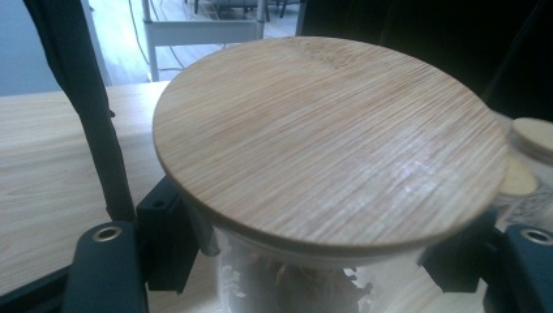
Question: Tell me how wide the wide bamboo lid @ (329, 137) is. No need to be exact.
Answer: 8 cm or so.

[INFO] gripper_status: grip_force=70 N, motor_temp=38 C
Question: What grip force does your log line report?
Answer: The log line reports a grip force of 70 N.

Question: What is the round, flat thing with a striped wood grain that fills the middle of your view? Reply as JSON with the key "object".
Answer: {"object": "wooden jar lid"}

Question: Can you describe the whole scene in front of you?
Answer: Close up, a see-through jar topped with a round, wood-grained lid stands between two black gripper fingers on a pale wooden surface. More containers with light-coloured lids are partly visible at the right edge. In the background there is a pale chair-like frame, some cables on the floor and a large dark area.

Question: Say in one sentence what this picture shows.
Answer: A clear jar with a round wooden lid stands between black gripper fingers on a light wood-look table.

